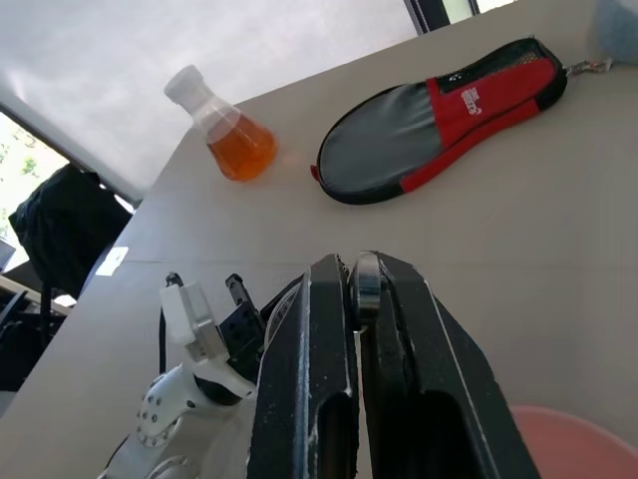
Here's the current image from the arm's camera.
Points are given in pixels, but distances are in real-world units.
<question>How much is the distance from the spot at pixel (x=485, y=287) to the spot at pixel (x=233, y=159)?</question>
<answer>41.5 cm</answer>
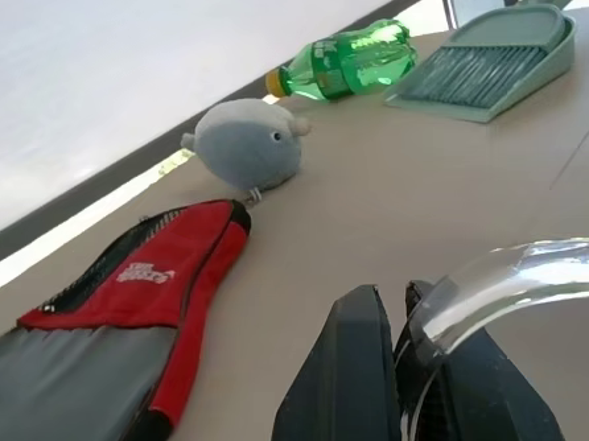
<question>How much is the distance from the spot at pixel (x=353, y=79) to the spot at pixel (x=168, y=354)?</question>
<answer>38.8 cm</answer>
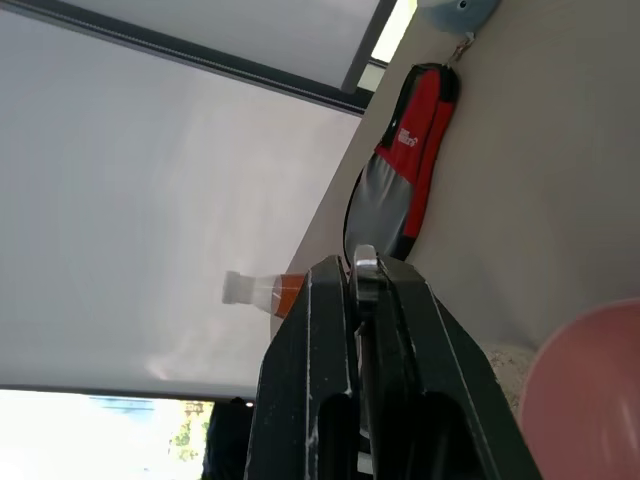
<question>How much is the distance from the spot at pixel (x=470, y=361) to the spot at pixel (x=611, y=395)?</question>
<answer>21.2 cm</answer>
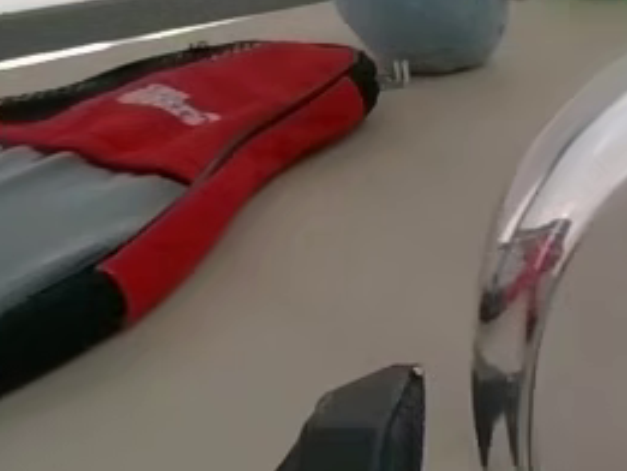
<question>How much is the distance from the spot at pixel (x=109, y=316) to the spot at pixel (x=399, y=85)?</question>
<answer>21.8 cm</answer>
